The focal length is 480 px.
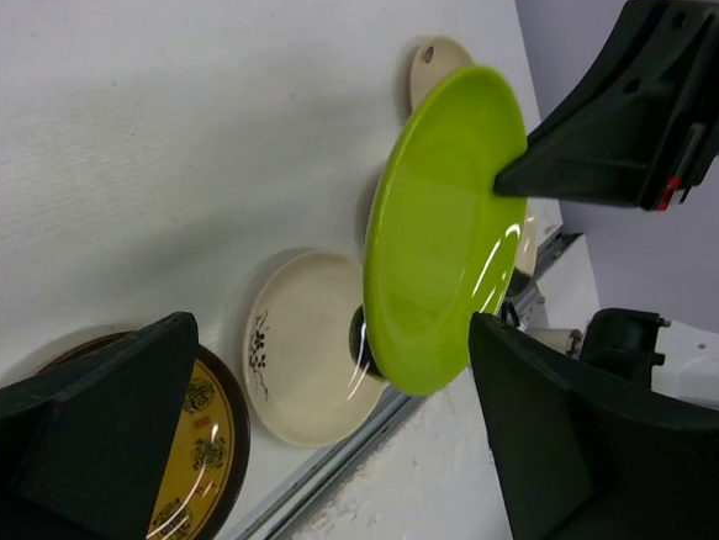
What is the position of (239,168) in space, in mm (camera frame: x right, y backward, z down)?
(-85, -340, -72)

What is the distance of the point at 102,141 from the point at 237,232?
10.1 cm

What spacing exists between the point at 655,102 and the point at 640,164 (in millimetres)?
31

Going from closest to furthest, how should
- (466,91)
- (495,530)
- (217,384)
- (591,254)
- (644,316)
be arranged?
(466,91) < (217,384) < (644,316) < (495,530) < (591,254)

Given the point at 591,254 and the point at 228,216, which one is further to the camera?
the point at 591,254

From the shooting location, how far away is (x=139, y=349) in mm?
110

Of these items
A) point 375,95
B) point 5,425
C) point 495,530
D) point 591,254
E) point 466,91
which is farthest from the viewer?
point 591,254

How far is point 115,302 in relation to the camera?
0.902ft

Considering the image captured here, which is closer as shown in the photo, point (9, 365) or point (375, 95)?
point (9, 365)

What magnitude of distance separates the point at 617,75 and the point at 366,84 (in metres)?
0.237

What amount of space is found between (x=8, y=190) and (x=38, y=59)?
0.073 m

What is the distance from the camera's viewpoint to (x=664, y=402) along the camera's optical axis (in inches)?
3.11

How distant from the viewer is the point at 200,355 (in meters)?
0.297

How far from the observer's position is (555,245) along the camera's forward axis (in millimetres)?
751

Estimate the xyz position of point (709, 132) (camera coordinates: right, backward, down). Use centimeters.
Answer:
(17.3, -23.8, -6.8)

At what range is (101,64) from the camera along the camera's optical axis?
0.901 feet

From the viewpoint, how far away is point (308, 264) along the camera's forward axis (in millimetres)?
373

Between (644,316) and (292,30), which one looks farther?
(644,316)

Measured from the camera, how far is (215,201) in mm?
325

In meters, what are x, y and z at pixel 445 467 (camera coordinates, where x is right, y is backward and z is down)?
(0.088, -0.492, 0.202)

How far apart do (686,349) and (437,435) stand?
0.252 m

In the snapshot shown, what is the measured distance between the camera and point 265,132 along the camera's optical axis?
35.7 centimetres

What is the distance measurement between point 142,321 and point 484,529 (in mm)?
457
